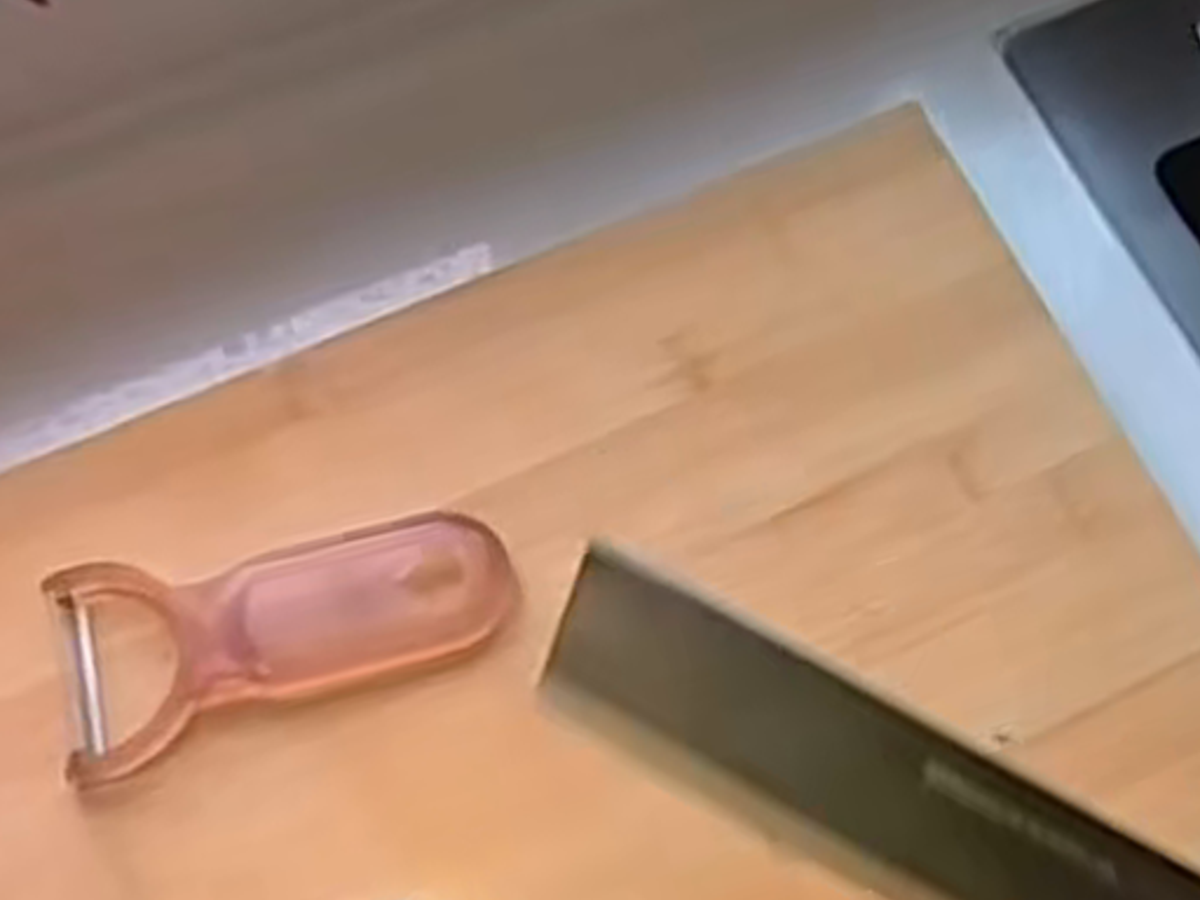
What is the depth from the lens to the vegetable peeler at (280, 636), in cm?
48.5
